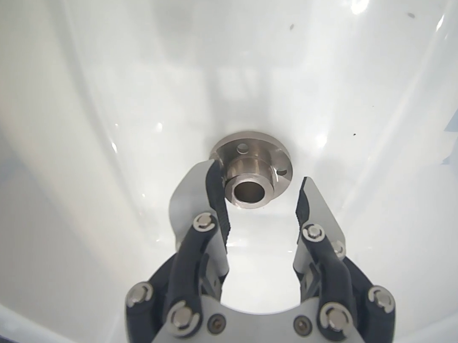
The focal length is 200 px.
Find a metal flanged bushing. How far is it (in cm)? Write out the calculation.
Pixel: (251, 172)
Opposite edges: (239, 132), (268, 202)
Size in pixels = sqrt((268 - 239)**2 + (202 - 132)**2) = 76 px
True size ~ 4.8 cm
Distance from the camera = focal length * true size / size in pixels = 200 * 4.8 / 76 = 12.6 cm
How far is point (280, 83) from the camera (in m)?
0.10
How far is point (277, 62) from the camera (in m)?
0.10
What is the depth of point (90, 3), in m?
0.08
